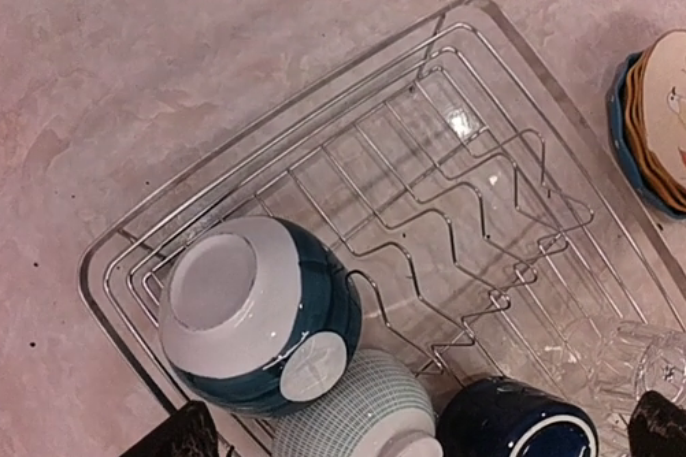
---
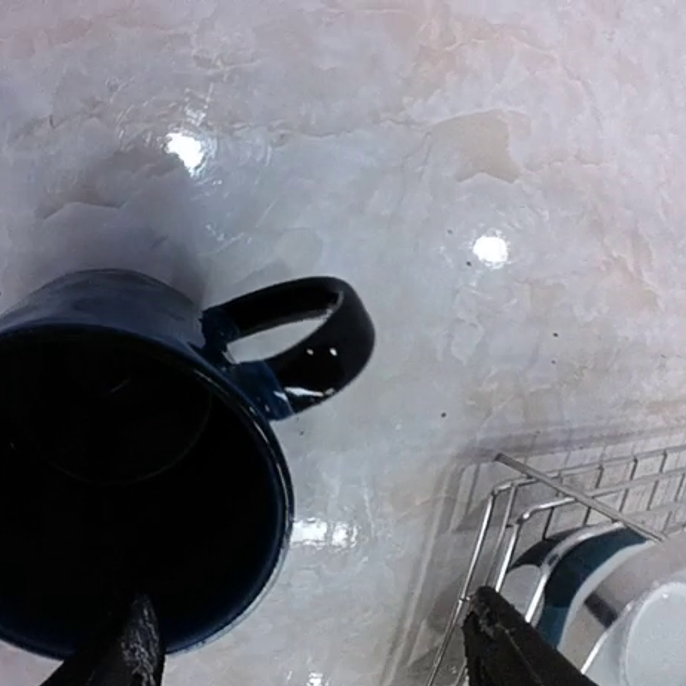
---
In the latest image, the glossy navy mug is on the left.
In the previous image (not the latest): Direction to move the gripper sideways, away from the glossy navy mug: left.
